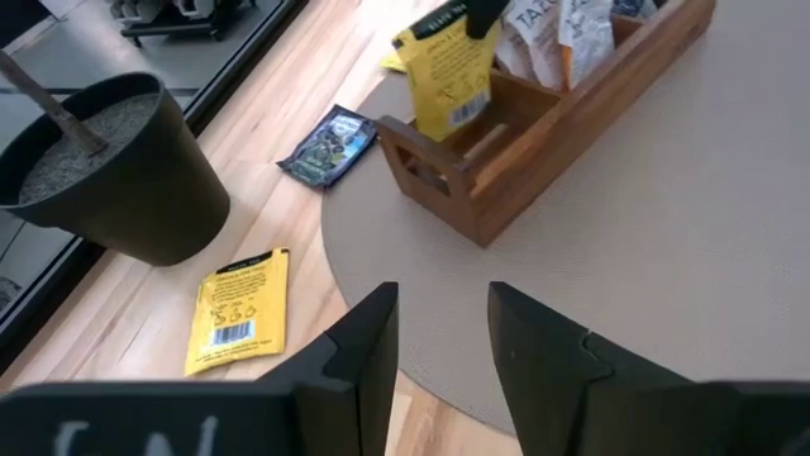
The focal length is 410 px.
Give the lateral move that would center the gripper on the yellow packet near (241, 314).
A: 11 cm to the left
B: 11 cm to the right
A

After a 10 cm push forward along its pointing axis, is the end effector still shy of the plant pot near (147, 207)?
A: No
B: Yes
B

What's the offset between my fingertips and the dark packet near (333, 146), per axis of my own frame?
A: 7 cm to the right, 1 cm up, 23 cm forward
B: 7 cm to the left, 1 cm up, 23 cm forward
B

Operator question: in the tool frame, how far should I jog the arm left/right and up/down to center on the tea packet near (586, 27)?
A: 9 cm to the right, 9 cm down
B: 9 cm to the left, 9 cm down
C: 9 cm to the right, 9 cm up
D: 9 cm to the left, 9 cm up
C

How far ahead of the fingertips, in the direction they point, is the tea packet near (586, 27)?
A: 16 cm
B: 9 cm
A

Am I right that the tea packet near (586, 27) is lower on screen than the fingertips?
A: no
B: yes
A

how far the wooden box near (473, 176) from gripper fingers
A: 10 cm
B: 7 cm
A

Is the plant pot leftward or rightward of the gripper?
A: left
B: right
A

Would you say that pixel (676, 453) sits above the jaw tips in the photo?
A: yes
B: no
B

